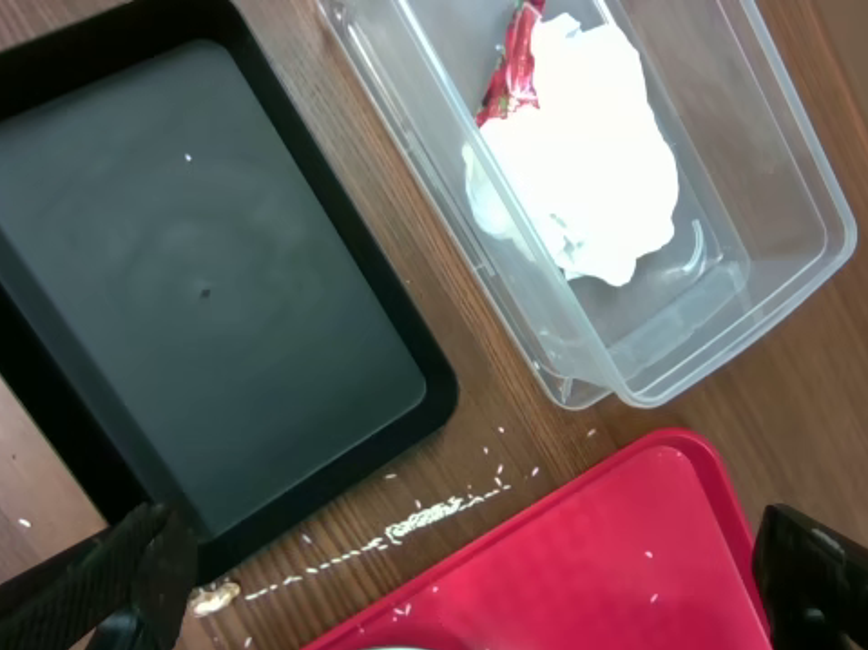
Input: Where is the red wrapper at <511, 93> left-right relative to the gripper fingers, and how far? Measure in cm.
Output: Right 2.4 centimetres
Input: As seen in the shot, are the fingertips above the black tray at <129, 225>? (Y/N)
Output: N
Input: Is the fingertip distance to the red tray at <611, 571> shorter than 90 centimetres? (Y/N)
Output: Y
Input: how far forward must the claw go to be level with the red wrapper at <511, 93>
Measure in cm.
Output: 31.7 centimetres
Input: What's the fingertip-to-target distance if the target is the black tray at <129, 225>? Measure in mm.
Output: 307 millimetres
